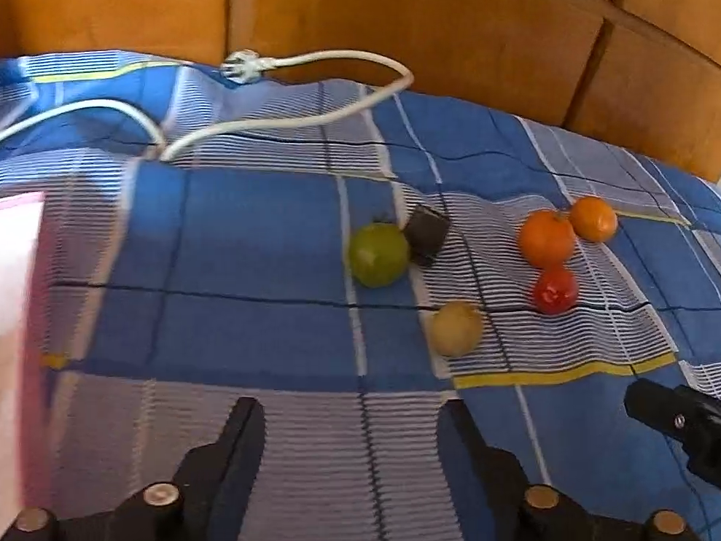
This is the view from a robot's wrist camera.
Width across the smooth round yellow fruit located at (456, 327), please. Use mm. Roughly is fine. 27 mm.
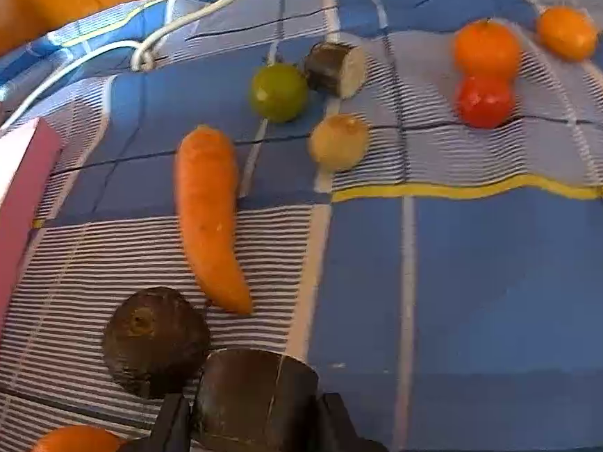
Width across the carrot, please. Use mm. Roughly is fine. 23 mm.
